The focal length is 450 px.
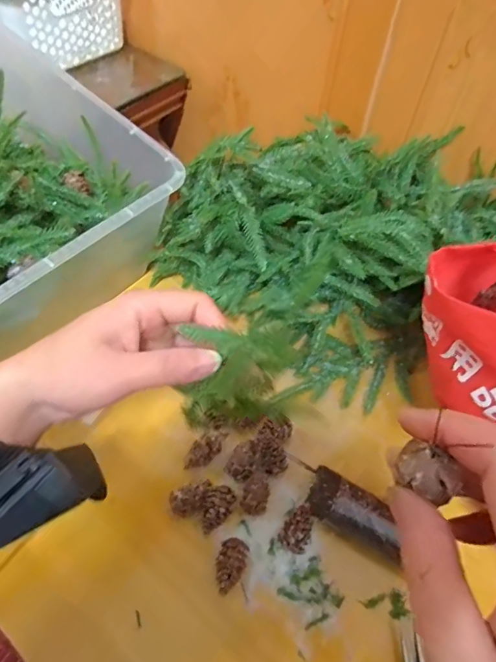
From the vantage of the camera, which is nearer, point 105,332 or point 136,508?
point 105,332

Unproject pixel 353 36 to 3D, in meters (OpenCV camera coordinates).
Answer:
(0.122, -0.339, 0.524)

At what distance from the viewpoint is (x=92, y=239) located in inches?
13.69

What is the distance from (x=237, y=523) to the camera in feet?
1.186

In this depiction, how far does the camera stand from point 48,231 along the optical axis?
1.278 ft

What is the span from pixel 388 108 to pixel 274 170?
190mm

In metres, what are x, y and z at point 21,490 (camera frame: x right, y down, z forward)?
(-0.126, 0.089, 0.253)

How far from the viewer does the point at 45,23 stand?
2.036 feet

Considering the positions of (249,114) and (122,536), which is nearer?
(122,536)

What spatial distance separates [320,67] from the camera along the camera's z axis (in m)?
0.574

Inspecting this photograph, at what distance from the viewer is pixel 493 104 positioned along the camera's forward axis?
0.476 metres

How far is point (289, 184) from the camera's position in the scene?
454 millimetres

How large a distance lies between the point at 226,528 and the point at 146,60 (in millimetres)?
715

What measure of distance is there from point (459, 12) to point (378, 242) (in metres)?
0.258

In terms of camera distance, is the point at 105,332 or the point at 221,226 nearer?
the point at 105,332

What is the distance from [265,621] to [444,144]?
50.9 cm

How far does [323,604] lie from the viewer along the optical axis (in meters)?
0.331

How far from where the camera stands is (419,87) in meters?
0.508

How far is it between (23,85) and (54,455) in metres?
0.426

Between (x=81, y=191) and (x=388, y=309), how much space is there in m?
0.338

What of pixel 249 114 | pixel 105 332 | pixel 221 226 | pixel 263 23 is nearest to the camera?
pixel 105 332

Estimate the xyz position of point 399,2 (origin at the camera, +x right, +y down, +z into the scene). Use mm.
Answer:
(158, -343, 475)

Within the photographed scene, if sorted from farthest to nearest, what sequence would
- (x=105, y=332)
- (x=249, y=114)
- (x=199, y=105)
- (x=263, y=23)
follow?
(x=199, y=105)
(x=249, y=114)
(x=263, y=23)
(x=105, y=332)
